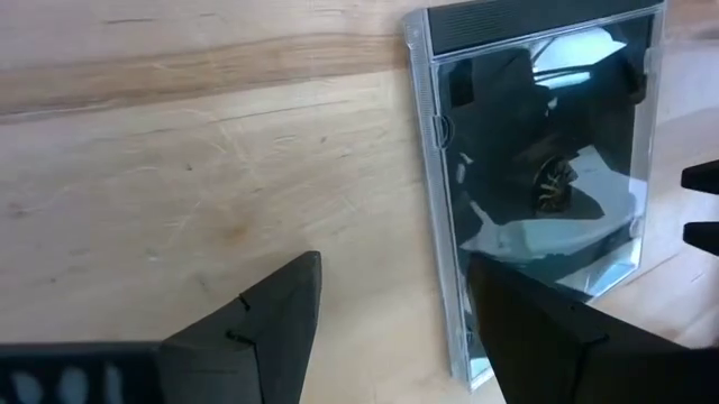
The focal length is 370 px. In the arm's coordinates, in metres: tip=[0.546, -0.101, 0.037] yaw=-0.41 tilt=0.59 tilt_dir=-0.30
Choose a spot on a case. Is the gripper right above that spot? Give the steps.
Case: pixel (539, 168)
Where the gripper would land: (375, 256)
Error right in the image ≈ 0.077 m
Error up in the image ≈ 0.021 m
Image right, in the arm's axes = (cos(yaw), sin(yaw)) = (cos(-0.41), sin(-0.41)) = (0.917, -0.399)
Image up, in the arm's axes = (-sin(yaw), cos(yaw)) = (0.399, 0.917)
Move = error right × image right + error up × image up = 0.077 × (0.917, -0.399) + 0.021 × (0.399, 0.917) = (0.079, -0.011) m
Goal = tip + move = (0.546, -0.101) + (0.079, -0.011) = (0.625, -0.112) m
Length of the move = √(0.079² + (-0.011)²) = 0.080 m
Lined up (within 0.02 m)? 0.080 ≥ 0.02, so no
